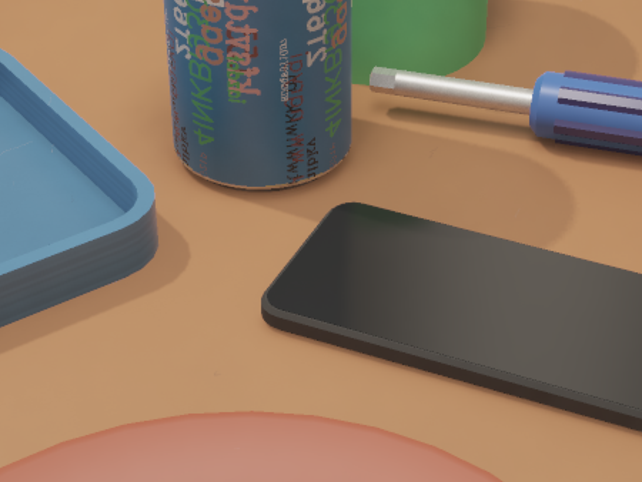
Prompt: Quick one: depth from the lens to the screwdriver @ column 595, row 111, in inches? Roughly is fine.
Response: roughly 25 in

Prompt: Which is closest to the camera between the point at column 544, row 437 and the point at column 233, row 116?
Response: the point at column 544, row 437

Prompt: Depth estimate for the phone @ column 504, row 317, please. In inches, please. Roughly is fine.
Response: roughly 22 in

